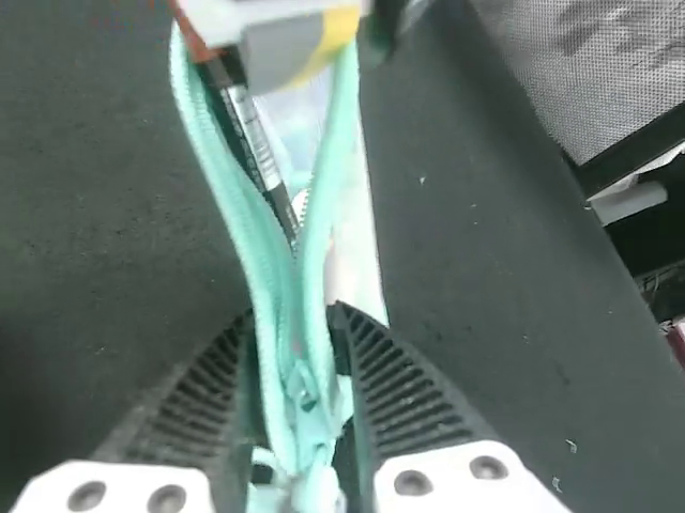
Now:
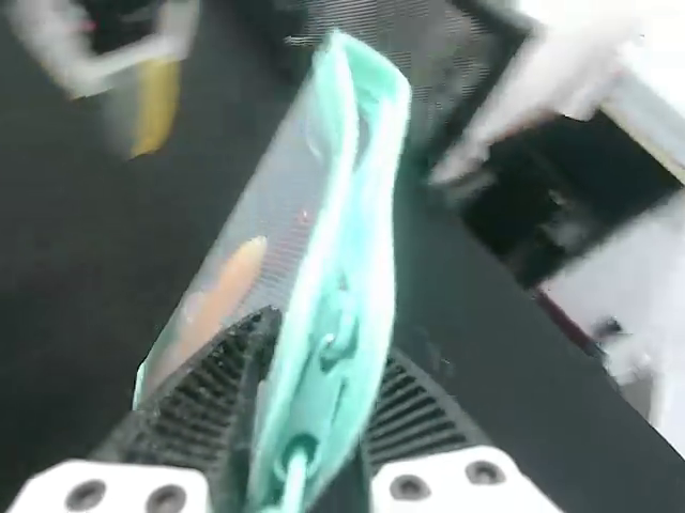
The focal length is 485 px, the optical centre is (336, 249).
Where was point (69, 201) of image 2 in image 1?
hidden
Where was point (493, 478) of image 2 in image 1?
on the gripper
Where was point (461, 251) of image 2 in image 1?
[623, 321]
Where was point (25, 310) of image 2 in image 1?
[168, 293]
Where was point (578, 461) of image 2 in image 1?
out of view
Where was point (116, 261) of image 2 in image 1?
hidden
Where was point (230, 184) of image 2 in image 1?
[387, 189]
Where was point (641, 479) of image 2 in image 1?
out of view
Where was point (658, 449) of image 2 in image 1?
out of view
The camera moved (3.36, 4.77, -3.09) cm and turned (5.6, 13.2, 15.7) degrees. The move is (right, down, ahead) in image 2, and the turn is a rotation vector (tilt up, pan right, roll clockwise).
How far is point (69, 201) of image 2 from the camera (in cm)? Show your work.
Match in image 1: hidden, so can't triangulate
Depth by eye ≈ 32.5 cm
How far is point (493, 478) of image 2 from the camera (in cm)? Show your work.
Match in image 1: it moves with the camera, so can't triangulate
Depth by eye ≈ 7.9 cm
